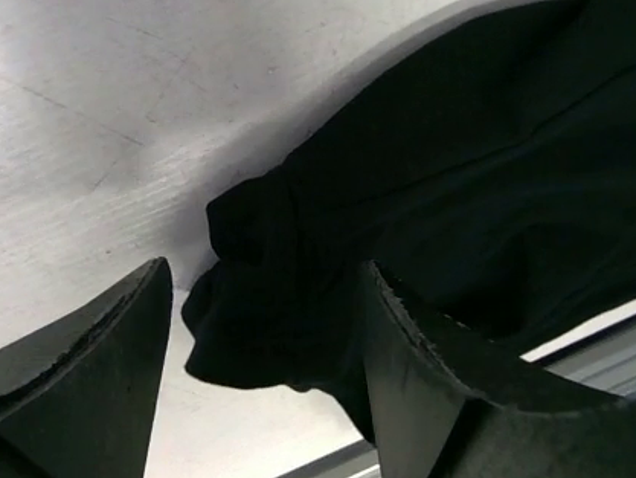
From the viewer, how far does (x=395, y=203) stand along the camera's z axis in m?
0.183

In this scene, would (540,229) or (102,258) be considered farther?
(540,229)

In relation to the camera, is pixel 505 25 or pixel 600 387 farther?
pixel 600 387

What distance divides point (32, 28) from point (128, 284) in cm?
6.2

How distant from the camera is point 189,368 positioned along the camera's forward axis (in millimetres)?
201

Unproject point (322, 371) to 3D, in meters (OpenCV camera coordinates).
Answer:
(0.001, 0.048, 0.222)

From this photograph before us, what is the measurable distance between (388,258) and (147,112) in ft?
0.308

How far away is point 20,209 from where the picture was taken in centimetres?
15.8

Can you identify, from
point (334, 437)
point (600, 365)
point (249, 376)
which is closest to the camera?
point (249, 376)

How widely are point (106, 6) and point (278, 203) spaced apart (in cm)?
7.1

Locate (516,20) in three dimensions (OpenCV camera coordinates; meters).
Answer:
(0.055, -0.061, 0.166)

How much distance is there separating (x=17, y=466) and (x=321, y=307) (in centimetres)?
14.6

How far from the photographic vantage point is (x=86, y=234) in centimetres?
17.1

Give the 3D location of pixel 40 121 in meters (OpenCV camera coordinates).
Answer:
(-0.069, -0.029, 0.144)

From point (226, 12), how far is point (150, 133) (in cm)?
3.8

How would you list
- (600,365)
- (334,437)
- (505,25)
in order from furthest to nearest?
(600,365) > (334,437) > (505,25)

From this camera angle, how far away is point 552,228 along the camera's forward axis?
0.742 ft

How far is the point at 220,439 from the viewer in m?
0.269

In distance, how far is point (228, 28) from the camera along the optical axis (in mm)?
144

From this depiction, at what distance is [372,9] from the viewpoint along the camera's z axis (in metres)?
0.155

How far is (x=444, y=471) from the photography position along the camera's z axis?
7.0 centimetres

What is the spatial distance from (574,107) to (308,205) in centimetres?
8.3
